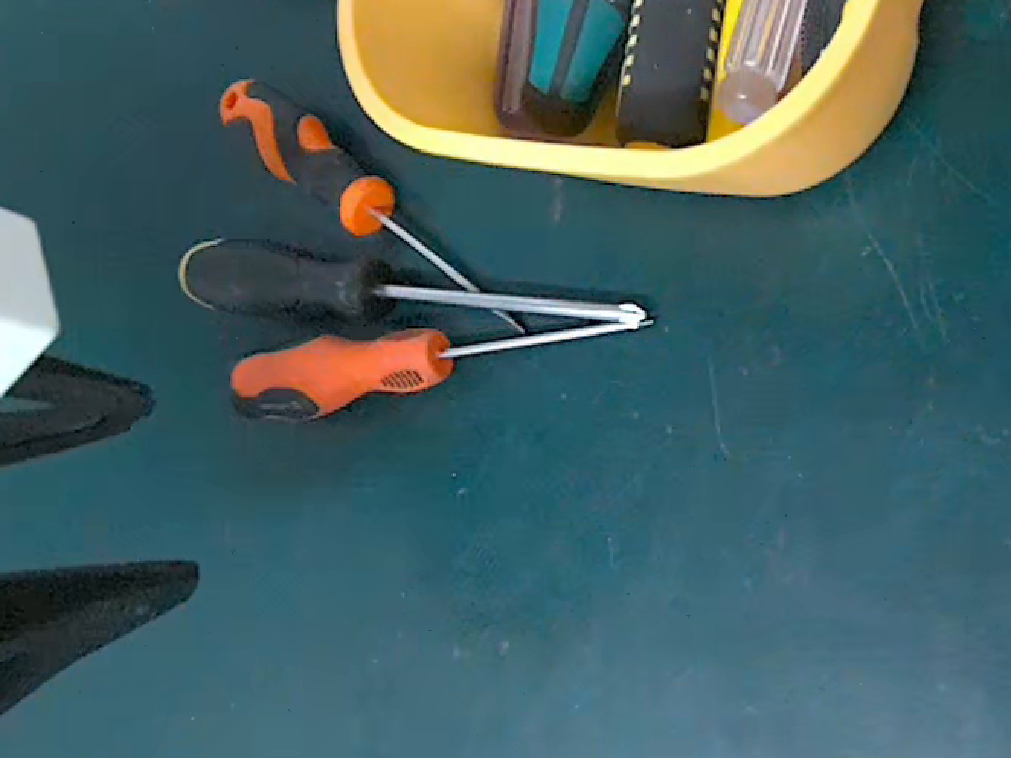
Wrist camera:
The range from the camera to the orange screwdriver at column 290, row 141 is 15.1 in.
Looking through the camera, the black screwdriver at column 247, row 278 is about 13.7 in away.
